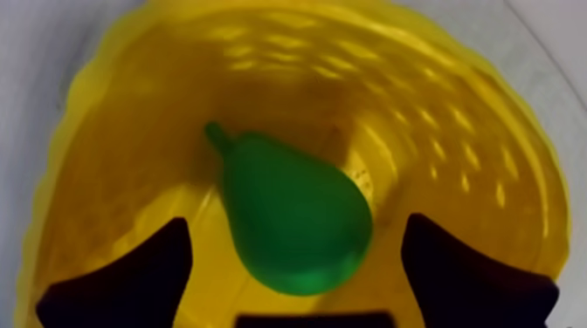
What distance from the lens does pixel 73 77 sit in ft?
0.535

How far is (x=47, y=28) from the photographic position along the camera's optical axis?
0.155 metres

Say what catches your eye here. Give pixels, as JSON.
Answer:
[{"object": "pear", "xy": [293, 218]}]

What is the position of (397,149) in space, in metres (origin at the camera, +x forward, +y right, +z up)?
(0.179, 0.056, 0.009)

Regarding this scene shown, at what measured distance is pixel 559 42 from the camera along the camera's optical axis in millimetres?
203

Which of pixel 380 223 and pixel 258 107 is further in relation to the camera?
pixel 380 223

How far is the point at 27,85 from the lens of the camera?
160mm

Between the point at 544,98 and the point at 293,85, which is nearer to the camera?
the point at 293,85

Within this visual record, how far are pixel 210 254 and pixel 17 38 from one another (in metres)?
0.189

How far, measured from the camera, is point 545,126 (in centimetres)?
21.2

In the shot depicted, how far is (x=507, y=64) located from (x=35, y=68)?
12.50 inches

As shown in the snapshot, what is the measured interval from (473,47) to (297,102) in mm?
133

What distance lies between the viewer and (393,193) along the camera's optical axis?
18.8cm

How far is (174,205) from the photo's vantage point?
17.5cm

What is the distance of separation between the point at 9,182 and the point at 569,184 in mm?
439

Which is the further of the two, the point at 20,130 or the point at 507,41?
the point at 507,41

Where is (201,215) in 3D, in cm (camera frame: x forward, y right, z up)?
(18.4, -5.2, -2.8)

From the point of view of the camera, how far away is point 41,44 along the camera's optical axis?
15.6 cm
